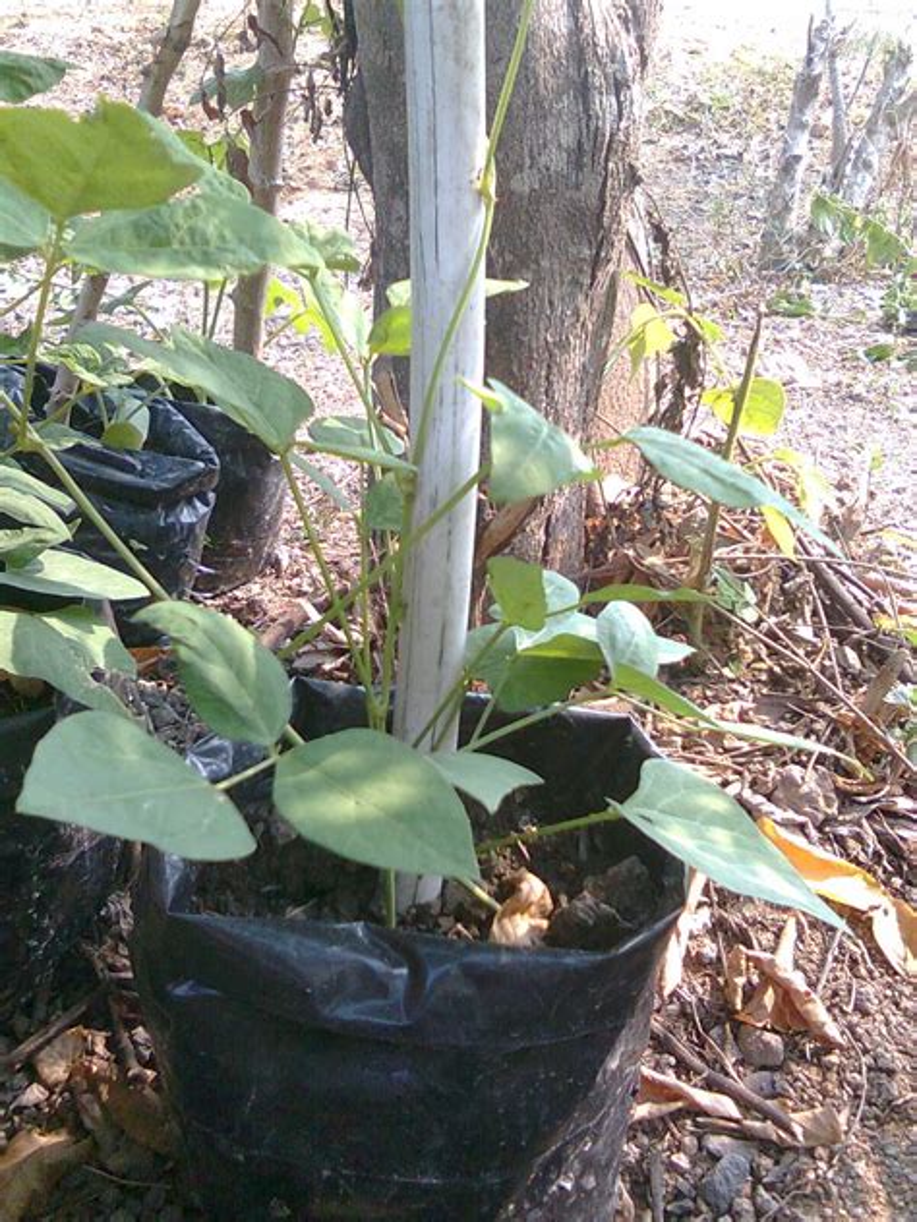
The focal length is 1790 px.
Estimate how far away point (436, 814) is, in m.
0.77
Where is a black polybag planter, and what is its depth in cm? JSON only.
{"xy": [403, 1035], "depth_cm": 89.7}
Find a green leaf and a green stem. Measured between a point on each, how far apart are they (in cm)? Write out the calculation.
Green leaf: pixel (188, 240), depth ≈ 81.0 cm
Green stem: pixel (325, 571), depth ≈ 94.4 cm
Gap in the image plane ≈ 15.5 cm
Depth gap = 94.4 - 81.0 = 13.4 cm
Straight-line distance = √(gap in the image plane² + depth gap²) = √(15.5² + 13.4²) = 20.5 cm
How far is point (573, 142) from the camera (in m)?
1.28
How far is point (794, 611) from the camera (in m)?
1.55
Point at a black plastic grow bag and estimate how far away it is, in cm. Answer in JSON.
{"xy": [236, 501], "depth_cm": 164.3}
